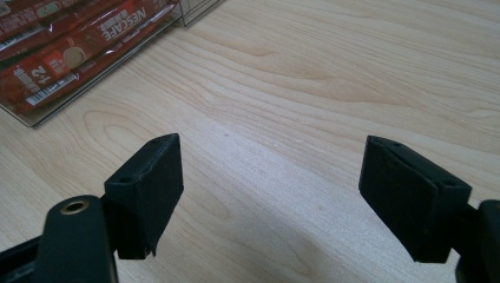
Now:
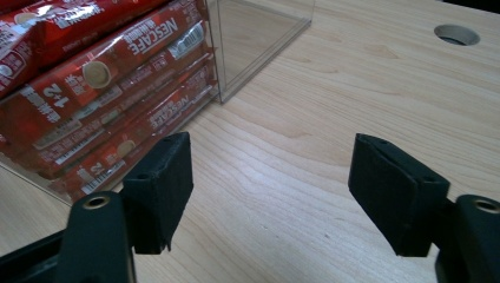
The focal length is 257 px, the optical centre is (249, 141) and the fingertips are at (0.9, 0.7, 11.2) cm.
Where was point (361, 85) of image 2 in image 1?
[332, 10]
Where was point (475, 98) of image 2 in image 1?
[448, 20]
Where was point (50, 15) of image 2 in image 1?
out of view
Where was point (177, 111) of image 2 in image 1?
[134, 26]
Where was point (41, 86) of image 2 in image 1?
out of view
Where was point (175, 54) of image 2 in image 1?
out of view
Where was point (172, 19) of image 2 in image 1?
out of view
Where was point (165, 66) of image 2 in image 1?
out of view
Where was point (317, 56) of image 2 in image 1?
out of view
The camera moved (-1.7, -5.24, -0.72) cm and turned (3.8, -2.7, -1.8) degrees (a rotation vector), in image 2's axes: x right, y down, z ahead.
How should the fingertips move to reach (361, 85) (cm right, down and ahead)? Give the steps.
In image 1: (332, 10)
Lens distortion: small
With the camera's turn undone = (332, 10) rotated by (-3.8, 2.7, 1.8) degrees = (347, 32)
Parallax in y = 32 - 85 = -53 px
Pixels from centre = 32 - 141 = -109 px
Depth = (focal length * move down - pixels from centre * move ahead) / parallax = (257 * (-5.24) - (-109) * (-0.72)) / (-53) = (-1346.68 - 78.48) / (-53) = -1425.16 / (-53) = 26.9 cm
Right of the camera = (x - centre x) * depth / focal length = (361 - 249) * 26.9 / 257 = 11.7 cm
Down from the camera = (y - centre y) * depth / focal length = (85 - 141) * 26.9 / 257 = -5.9 cm
Offset = (right, down, depth) - fingertips = (11.7, -5.9, 26.9) - (0.9, 0.7, 11.2) = (10.8, -6.6, 15.7) cm
Between the fingers? no
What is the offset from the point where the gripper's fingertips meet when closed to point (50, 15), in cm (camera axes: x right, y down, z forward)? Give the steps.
In image 1: out of view, so can't triangulate
Estimated depth ~ 12.7 cm
Right of the camera = (x - centre x) * depth / focal length = (50 - 249) * 12.7 / 257 = -9.8 cm
Down from the camera = (y - centre y) * depth / focal length = (15 - 141) * 12.7 / 257 = -6.2 cm
Offset = (right, down, depth) - fingertips = (-9.8, -6.2, 12.7) - (0.9, 0.7, 11.2) = (-10.7, -6.9, 1.5) cm
Between the fingers? no
